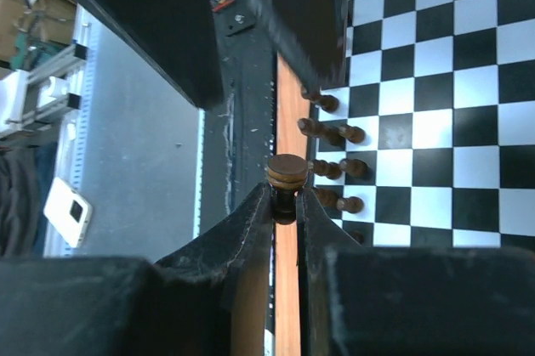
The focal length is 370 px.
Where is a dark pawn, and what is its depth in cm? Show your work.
Position in the image: (349, 205)
Opposite edges: (336, 204), (363, 204)
Span in pixels = 363 - 336 = 27 px
Actual span ~ 2.4 cm
Distance from the camera = focal length * actual span / span in pixels = 370 * 2.4 / 27 = 32.9 cm
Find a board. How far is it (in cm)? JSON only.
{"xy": [454, 96], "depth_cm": 29.3}
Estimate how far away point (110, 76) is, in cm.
68.1
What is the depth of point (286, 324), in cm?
36.6
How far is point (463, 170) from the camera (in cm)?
27.9
